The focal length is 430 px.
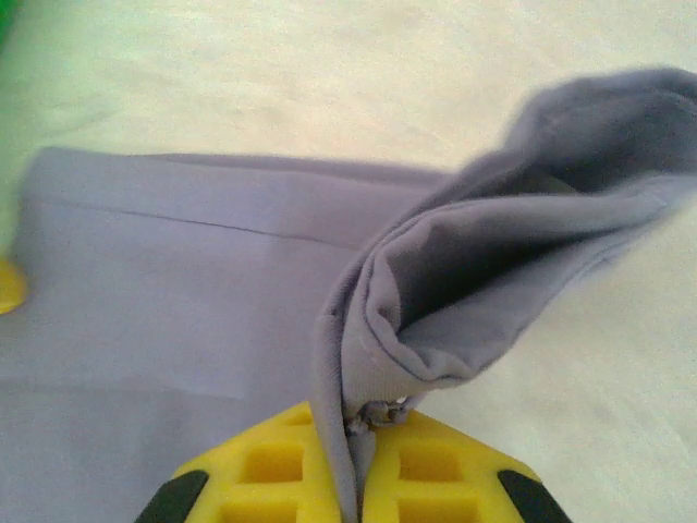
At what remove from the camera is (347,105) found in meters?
0.266

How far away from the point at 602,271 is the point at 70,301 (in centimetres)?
31.1

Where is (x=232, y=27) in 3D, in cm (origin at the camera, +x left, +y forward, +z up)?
(8.1, 31.1, 17.2)

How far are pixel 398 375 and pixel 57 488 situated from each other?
26.5 centimetres

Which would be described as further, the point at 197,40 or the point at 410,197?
the point at 197,40

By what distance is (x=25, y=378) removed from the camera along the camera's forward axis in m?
0.267

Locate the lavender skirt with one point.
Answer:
(523, 218)

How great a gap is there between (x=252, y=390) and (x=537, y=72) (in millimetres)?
238

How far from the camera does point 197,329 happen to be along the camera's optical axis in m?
0.247

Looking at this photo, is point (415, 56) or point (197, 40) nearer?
point (415, 56)

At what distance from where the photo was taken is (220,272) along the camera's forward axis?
254mm

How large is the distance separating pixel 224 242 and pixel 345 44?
0.499ft

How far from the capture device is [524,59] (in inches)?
9.65

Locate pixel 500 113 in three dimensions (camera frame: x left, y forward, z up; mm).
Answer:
(-88, 239, 84)

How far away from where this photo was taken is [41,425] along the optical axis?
0.834ft

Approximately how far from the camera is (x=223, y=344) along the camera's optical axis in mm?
240

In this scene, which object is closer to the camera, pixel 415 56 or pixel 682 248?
pixel 682 248

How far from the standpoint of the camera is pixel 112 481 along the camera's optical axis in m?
0.233
